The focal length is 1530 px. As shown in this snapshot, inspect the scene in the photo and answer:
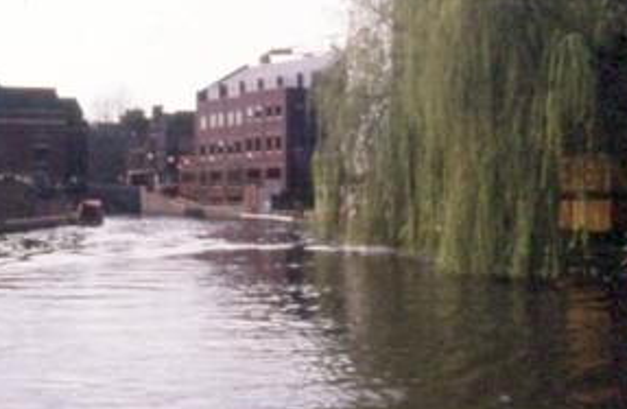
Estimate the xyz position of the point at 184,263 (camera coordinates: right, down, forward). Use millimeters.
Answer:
(-3717, 1708, 44792)

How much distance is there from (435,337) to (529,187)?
8588 mm

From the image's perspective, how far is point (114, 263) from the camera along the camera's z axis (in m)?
45.0

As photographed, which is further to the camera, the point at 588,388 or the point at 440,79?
the point at 440,79

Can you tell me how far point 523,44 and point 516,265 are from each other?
14.7ft

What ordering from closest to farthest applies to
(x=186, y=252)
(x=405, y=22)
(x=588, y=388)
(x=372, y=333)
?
(x=588, y=388)
(x=372, y=333)
(x=405, y=22)
(x=186, y=252)

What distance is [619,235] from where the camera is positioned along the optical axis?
34655mm

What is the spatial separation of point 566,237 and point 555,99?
3.37 meters

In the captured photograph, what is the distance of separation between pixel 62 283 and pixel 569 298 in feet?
42.7

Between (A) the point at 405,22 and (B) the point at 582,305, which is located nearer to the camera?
(B) the point at 582,305

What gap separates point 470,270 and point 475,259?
0.44m

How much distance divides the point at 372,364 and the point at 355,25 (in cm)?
2095

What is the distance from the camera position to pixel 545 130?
3025cm

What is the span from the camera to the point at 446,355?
2061 cm

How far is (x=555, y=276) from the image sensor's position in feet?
103

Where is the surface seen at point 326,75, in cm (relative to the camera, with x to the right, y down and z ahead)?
(36, -347, 4133)

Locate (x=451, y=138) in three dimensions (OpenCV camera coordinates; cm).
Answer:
(283, -135, 3138)

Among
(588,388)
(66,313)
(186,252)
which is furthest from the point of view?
(186,252)

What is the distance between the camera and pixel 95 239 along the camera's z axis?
212 feet

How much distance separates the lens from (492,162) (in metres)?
30.7

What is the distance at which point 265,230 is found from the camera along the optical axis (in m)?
73.2

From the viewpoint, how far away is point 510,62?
3070cm

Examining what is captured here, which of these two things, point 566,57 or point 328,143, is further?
point 328,143
